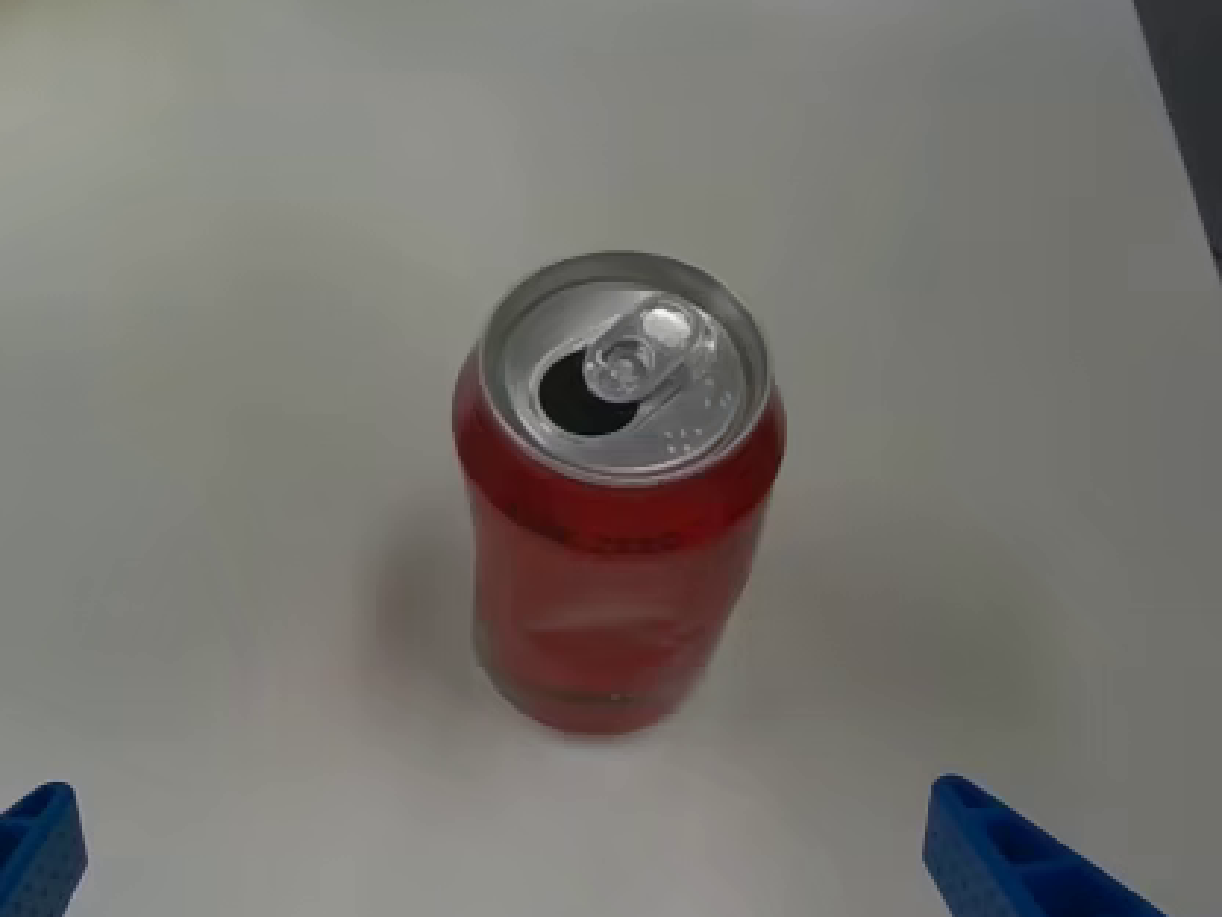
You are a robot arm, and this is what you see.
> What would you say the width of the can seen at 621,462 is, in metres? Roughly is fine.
My estimate is 0.06 metres.
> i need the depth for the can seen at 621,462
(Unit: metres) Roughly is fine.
About 0.21 metres from the camera.
